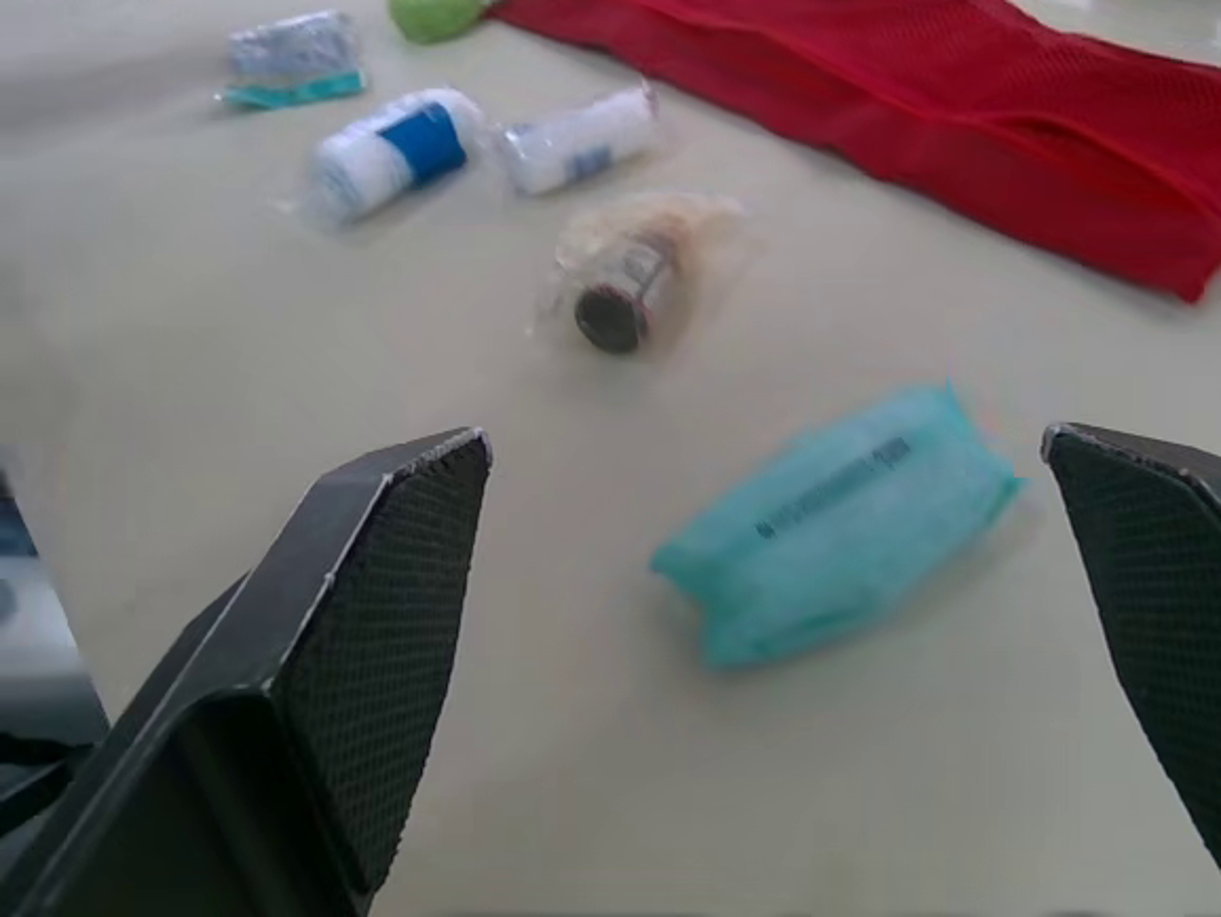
Which side edge of the frame is the teal pack farthest from: right or left?
Answer:
Left
To shove the teal pack toward the middle of the image, which side of it do you press on, right or left?
Answer:
Right
If the camera's view of one object were obstructed by the other after lining them up, which would be getting obstructed, the teal pack or the red pouch?
Answer:
The red pouch
To bring the camera into contact with one of the red pouch or the teal pack, which needs less travel?
Answer:
The teal pack
